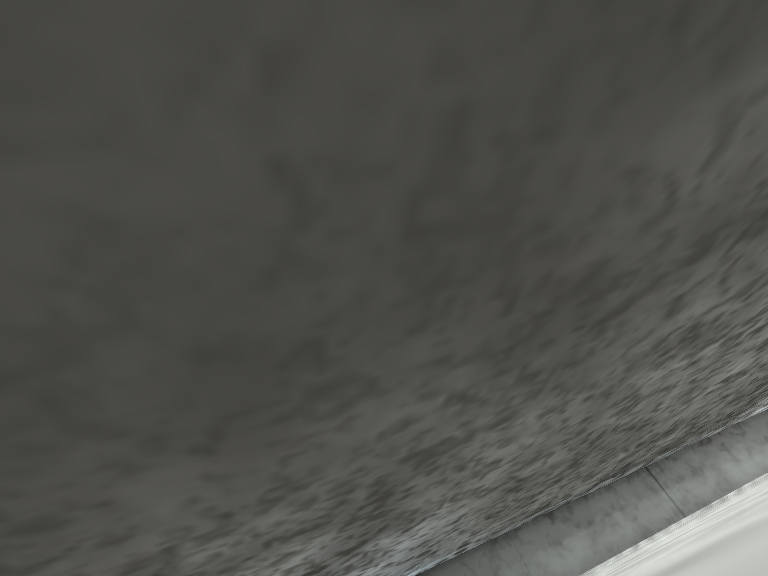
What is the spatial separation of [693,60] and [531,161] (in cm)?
8.8

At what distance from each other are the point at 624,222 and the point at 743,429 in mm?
1621

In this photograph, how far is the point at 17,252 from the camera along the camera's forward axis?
0.148 m

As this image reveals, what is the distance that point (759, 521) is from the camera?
0.040m

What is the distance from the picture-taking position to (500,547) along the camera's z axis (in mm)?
1120

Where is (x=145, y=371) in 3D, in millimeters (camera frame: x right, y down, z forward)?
(-116, 41, 212)

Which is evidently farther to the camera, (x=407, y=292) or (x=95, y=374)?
(x=407, y=292)

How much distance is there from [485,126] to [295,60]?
86mm

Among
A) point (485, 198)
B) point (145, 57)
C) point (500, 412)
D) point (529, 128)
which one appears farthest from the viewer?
point (500, 412)

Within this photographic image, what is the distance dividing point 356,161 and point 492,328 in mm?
188

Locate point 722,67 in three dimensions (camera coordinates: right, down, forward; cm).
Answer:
(16.9, -11.0, 21.8)

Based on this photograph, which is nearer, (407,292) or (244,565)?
(407,292)

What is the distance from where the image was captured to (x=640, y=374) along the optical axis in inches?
22.10

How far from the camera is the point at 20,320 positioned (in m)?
0.167

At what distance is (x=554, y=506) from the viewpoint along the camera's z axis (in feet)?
3.776

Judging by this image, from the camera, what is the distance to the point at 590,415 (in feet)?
2.007

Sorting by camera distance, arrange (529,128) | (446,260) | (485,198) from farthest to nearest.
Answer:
(446,260) → (485,198) → (529,128)

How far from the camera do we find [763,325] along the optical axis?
63.0 centimetres

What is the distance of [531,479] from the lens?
0.773 meters

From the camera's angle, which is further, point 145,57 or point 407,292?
point 407,292

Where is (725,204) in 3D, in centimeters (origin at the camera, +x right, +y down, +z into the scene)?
(25.2, -6.2, 32.2)

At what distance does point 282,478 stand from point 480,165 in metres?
0.297

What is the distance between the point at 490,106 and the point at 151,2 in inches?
4.88
